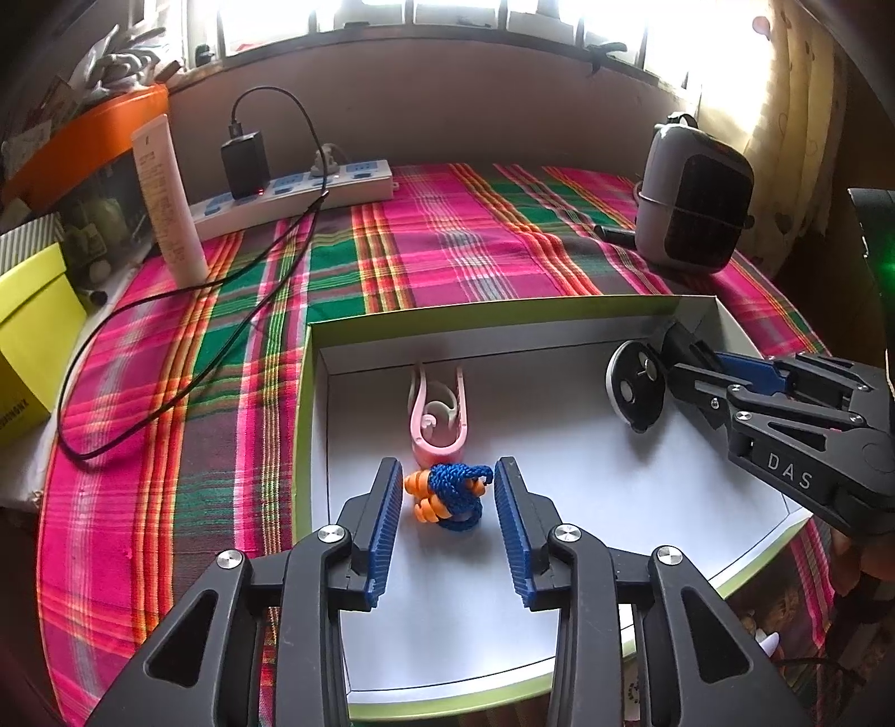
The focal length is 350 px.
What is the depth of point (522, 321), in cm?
15.9
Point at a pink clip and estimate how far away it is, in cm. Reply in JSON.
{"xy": [439, 420], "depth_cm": 13.5}
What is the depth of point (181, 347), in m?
0.176
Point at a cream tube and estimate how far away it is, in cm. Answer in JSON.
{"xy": [188, 263], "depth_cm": 20.3}
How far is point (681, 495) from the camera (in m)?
0.128
